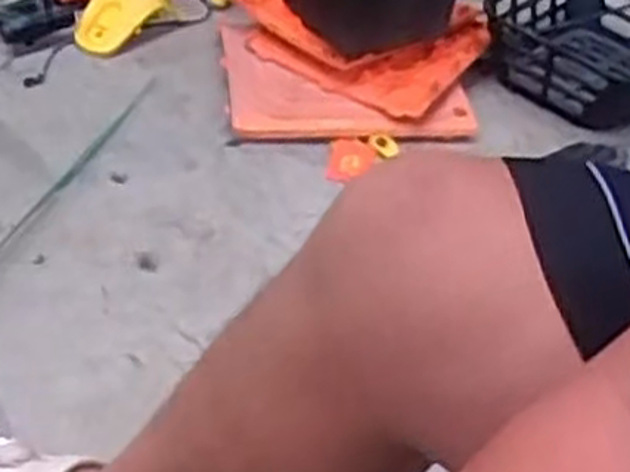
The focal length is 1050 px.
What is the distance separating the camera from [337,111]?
1358 millimetres

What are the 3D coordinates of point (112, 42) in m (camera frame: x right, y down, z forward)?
(-0.277, -0.266, 1.404)

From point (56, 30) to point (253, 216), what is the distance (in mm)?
410

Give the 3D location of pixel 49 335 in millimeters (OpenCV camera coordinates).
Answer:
(-262, 98, 1017)

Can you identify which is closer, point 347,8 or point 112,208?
point 112,208

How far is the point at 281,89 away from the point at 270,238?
270 mm

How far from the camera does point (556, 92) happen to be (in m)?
1.469

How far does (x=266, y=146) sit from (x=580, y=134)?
430 mm

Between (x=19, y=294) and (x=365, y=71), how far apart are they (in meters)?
0.583

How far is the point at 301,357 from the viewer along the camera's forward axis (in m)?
0.525

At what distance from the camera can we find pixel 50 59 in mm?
1360

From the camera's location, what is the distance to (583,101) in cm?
148.9

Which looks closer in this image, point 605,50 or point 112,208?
point 112,208

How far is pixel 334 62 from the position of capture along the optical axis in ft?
4.590

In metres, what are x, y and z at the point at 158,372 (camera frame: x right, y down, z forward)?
(-0.154, 0.133, 1.019)

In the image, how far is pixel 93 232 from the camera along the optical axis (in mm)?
1147

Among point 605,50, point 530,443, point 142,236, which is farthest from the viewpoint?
point 605,50

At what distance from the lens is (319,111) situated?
1355 millimetres

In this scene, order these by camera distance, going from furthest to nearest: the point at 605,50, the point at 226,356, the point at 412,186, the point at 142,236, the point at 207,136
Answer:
the point at 605,50 → the point at 207,136 → the point at 142,236 → the point at 226,356 → the point at 412,186

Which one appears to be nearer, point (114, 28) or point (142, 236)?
point (142, 236)

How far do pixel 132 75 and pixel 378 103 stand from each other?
328 millimetres

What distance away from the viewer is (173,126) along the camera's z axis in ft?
4.303

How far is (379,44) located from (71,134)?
17.59 inches
